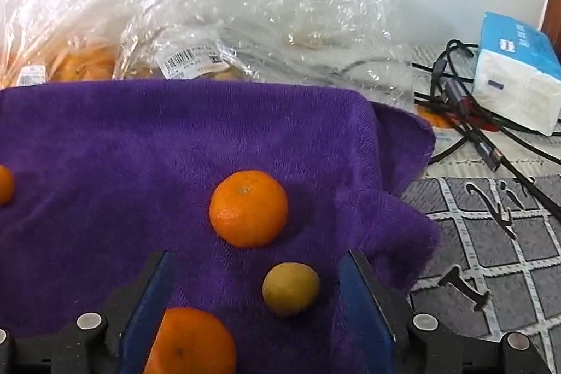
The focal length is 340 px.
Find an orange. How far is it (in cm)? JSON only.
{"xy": [191, 363], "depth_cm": 10.8}
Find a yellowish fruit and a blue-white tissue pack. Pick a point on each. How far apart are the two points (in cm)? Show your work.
Yellowish fruit: at (291, 287), depth ≈ 13.6 cm
Blue-white tissue pack: at (519, 72), depth ≈ 20.7 cm
Offset across the image ≈ 23.9 cm
Depth offset = 20.7 − 13.6 = 7.1 cm
Total distance = √(offset across the image² + depth offset²) = √(23.9² + 7.1²) = 24.9 cm
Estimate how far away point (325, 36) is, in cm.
28.1
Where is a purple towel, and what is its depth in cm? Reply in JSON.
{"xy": [118, 168], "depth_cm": 21.7}
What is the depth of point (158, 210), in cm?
19.1
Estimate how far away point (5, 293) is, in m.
0.15
